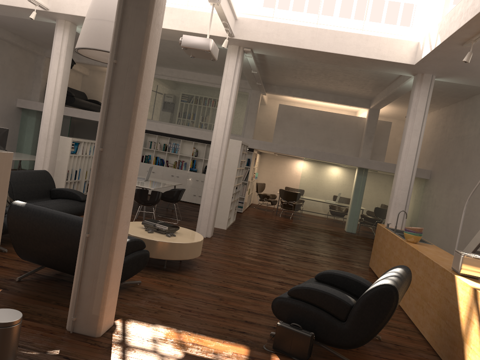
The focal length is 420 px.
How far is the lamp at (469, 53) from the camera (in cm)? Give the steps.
Edges: (473, 42), (463, 61)
Physical size ≈ 38.8 cm
Size in pixels = √((473 - 463)² + (61 - 42)²) = 21 px
Distance = focal length × physical size / size in pixels = 420 × 38.8 / 21 = 776.0 cm
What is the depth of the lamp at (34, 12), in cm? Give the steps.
Edges: (36, 5), (31, 19)
Physical size ≈ 34.6 cm
Size in pixels = √((36 - 31)² + (19 - 5)²) = 15 px
Distance = focal length × physical size / size in pixels = 420 × 34.6 / 15 = 968.8 cm
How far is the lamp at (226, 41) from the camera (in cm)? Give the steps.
Edges: (227, 33), (225, 48)
Physical size ≈ 34.1 cm
Size in pixels = √((227 - 225)² + (48 - 33)²) = 15 px
Distance = focal length × physical size / size in pixels = 420 × 34.1 / 15 = 954.8 cm
